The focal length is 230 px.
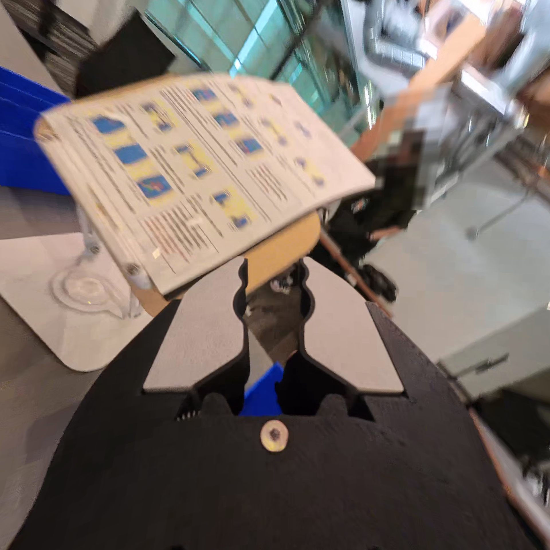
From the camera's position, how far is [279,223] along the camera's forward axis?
0.951ft

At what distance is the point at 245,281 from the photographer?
0.126 m

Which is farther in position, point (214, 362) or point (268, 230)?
point (268, 230)

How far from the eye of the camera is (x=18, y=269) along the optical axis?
31.2 cm

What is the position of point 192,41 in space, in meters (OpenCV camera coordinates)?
(-1.499, -4.236, 4.184)

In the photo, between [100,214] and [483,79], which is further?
[483,79]

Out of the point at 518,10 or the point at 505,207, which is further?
the point at 505,207

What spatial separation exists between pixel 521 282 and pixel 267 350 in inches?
160.98

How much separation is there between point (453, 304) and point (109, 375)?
477.7cm

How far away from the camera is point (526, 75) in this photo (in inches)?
73.96

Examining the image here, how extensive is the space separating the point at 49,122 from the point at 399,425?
0.440 metres

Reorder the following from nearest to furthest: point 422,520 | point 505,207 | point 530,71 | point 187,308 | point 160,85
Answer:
point 422,520 → point 187,308 → point 160,85 → point 530,71 → point 505,207

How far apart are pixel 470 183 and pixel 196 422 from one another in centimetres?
479.8

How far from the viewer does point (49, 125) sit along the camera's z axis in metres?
0.284

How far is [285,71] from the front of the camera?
479.9cm

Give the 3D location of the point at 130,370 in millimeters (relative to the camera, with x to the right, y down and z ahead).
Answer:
(-41, 27, 66)

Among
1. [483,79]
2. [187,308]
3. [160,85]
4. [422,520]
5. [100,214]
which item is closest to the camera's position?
[422,520]

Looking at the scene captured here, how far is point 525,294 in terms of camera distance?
11.168 ft

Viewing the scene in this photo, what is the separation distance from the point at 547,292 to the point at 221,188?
5.000 m

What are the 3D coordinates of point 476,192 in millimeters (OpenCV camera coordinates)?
(3056, -1257, 3499)

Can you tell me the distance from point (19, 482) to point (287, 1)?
668.8cm

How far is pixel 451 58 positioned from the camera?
1967 mm

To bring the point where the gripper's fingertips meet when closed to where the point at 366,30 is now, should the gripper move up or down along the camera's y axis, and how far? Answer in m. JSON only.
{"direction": "up", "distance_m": 2.812}

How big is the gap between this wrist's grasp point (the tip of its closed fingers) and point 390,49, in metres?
4.059

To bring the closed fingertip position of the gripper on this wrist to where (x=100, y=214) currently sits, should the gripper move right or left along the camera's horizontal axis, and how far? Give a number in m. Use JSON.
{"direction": "left", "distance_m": 0.178}

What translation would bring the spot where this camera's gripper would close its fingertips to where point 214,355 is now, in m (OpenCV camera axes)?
(-0.018, 0.033, -0.073)

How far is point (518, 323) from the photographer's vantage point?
3.597m
